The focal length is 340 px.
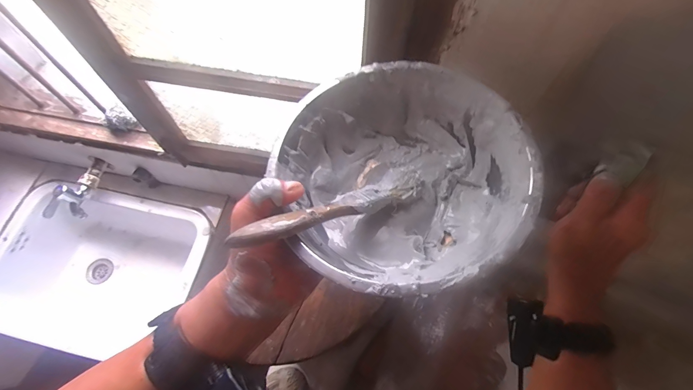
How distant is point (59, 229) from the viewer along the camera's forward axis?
35.30 inches

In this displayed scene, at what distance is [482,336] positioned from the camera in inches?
24.64

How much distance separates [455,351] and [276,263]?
49.6 centimetres

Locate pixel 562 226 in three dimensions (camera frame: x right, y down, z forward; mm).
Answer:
(210, 31, 330)

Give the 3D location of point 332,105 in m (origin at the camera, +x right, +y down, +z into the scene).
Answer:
(-0.013, -0.083, 0.318)

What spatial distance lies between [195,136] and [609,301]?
86.6 cm

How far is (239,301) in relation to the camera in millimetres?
257

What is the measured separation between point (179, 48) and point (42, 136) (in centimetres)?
54.2

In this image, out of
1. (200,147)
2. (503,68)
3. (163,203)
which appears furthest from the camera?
(163,203)

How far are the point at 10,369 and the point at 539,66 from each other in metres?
1.111

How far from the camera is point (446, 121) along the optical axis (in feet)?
1.072

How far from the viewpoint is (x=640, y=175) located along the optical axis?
303 millimetres

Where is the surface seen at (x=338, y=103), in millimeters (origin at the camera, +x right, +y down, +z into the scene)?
(-7, -86, 321)

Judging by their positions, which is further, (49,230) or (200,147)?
(49,230)

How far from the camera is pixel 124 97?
54.1 cm

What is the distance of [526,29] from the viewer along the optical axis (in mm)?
318

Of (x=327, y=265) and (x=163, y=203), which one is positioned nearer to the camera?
(x=327, y=265)

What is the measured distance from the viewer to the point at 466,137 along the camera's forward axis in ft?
1.041

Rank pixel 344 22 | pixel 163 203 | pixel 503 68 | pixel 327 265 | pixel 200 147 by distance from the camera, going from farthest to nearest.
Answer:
1. pixel 163 203
2. pixel 200 147
3. pixel 344 22
4. pixel 503 68
5. pixel 327 265

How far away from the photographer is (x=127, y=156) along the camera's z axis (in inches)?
30.73

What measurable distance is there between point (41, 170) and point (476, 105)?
1.087 m

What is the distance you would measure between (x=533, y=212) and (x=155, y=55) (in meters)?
0.528

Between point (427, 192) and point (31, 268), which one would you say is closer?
point (427, 192)
